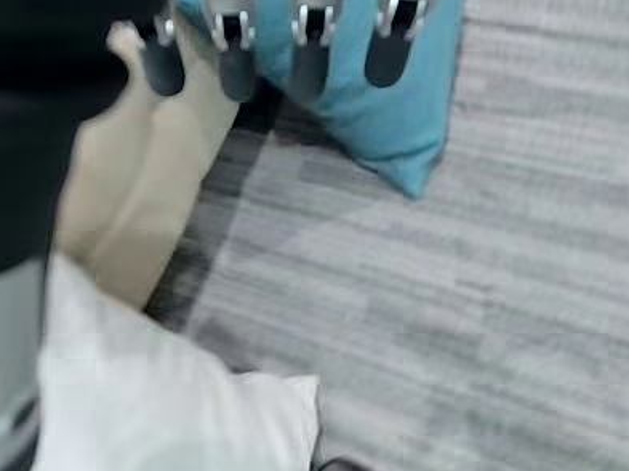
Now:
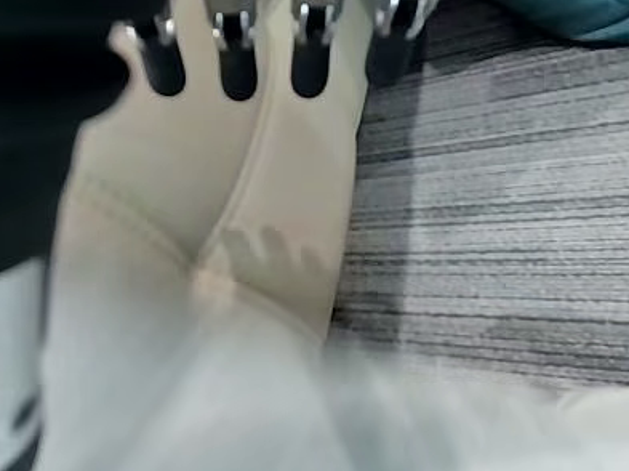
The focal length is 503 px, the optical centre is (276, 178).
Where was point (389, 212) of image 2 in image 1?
[212, 232]
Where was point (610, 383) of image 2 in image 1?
[286, 370]
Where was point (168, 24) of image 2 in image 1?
on the gripper
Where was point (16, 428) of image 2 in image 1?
on the gripper
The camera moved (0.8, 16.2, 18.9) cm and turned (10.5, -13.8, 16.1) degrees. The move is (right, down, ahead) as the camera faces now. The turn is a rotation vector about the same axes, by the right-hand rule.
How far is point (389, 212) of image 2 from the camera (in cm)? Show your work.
Same point in image 1: (212, 232)
Lens distortion: small
Corrected for the turn = (212, 232) rotated by (-10.5, 13.8, -16.1) degrees = (364, 327)
Parallax in y = 327 − 212 = 115 px
Pixels from centre = 327 − 178 = 149 px
Depth = (focal length × move down − pixels from centre × move ahead) ÷ parallax = (503 × 16.2 − 149 × 18.9) ÷ 115 = (8148.6 − 2816.1) ÷ 115 = 5332.5 ÷ 115 = 46.4 cm
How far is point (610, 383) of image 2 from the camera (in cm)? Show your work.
Same point in image 1: (286, 370)
Lens distortion: small
Corrected for the turn = (286, 370) rotated by (-10.5, 13.8, -16.1) degrees = (492, 467)
Parallax in x = 492 − 610 = -118 px
Pixels from centre = 492 − 276 = 216 px
Depth = (focal length × move right − pixels from centre × move ahead) ÷ parallax = (503 × 0.8 − 216 × 18.9) ÷ (-118) = (402.4 − 4082.4) ÷ (-118) = -3680 ÷ (-118) = 31.2 cm
